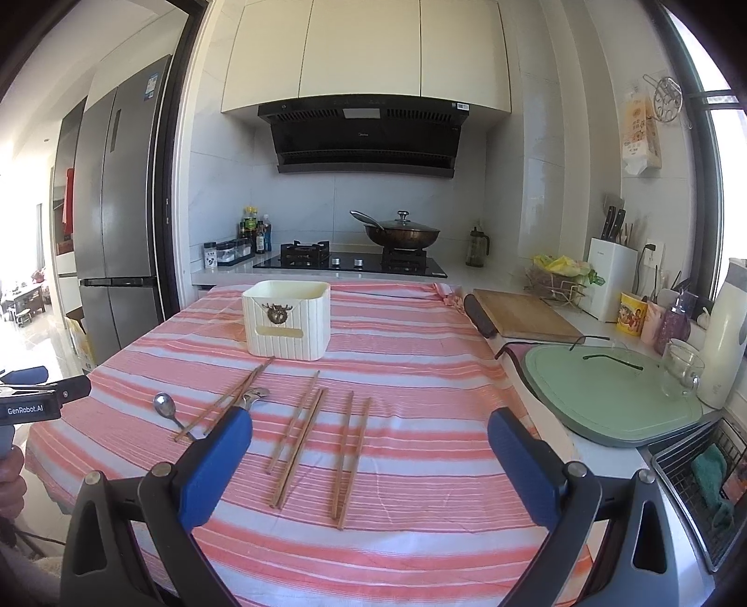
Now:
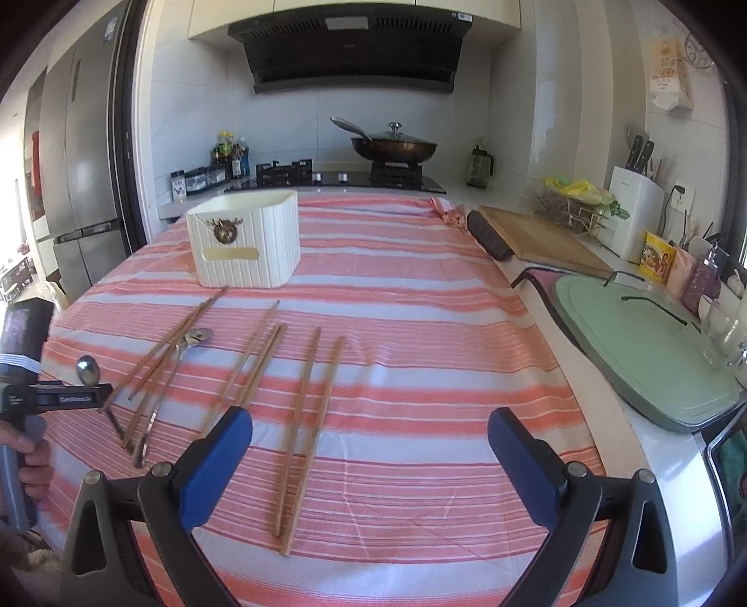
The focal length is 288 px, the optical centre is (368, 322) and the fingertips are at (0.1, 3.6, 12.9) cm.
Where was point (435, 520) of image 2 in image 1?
[438, 508]
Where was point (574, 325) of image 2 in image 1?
[536, 386]
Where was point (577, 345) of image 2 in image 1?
[539, 400]
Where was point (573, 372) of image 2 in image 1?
[537, 417]
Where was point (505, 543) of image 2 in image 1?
[487, 523]
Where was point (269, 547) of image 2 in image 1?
[329, 525]
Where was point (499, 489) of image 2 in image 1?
[478, 491]
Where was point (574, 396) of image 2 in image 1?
[538, 433]
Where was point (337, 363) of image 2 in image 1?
[367, 415]
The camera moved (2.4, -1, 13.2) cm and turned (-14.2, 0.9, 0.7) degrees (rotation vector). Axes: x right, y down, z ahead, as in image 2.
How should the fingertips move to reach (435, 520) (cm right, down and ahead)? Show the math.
In image 1: (438, 508)
Lens distortion: noticeable, but triangulation still works here
Corrected for the turn = (438, 508) rotated by (14.2, -0.9, -0.7) degrees = (427, 418)
Shift in y = 418 − 520 = -102 px
Pixels from centre = 418 − 322 = 96 px
Depth = (focal length × move down − pixels from centre × move ahead) ÷ shift = (288 × (-1) − 96 × 13.2) ÷ (-102) = (-288 − 1267.2) ÷ (-102) = -1555.2 ÷ (-102) = 15.2 cm
Right of the camera ≈ 4.4 cm
Down from the camera ≈ 12.9 cm
Offset = (right, down, depth) − fingertips = (4.4, 12.9, 15.2) − (0.1, 3.6, 12.9) = (4.3, 9.3, 2.3) cm
Between the fingers? no
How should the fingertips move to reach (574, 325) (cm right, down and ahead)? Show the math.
In image 1: (536, 386)
Lens distortion: too large to triangulate
Depth ≈ 23.7 cm
Right of the camera ≈ 20.9 cm
Down from the camera ≈ 0.3 cm
Offset = (right, down, depth) − fingertips = (20.9, 0.3, 23.7) − (0.1, 3.6, 12.9) = (20.8, -3.3, 10.8) cm
Between the fingers? no
